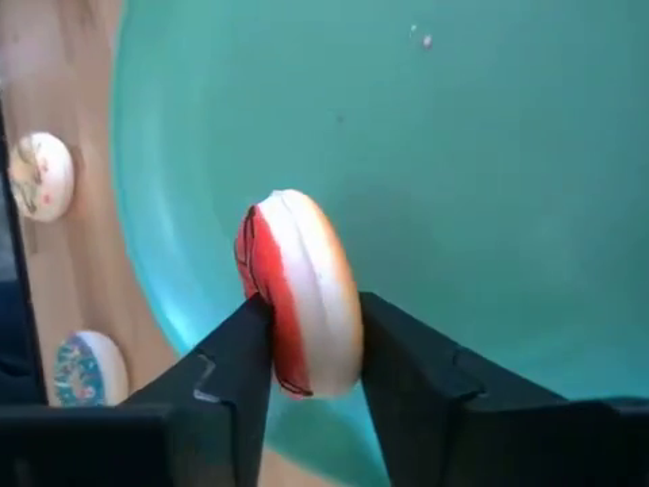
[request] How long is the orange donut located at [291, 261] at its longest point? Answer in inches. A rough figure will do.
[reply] About 2 inches.
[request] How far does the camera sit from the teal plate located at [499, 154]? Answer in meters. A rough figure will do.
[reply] Around 0.10 meters.
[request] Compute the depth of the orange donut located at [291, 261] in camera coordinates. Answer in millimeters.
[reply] Around 90 millimeters.
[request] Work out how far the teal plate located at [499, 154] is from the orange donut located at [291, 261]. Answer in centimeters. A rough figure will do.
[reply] My estimate is 6 centimeters.
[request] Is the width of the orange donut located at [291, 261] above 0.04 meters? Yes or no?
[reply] No
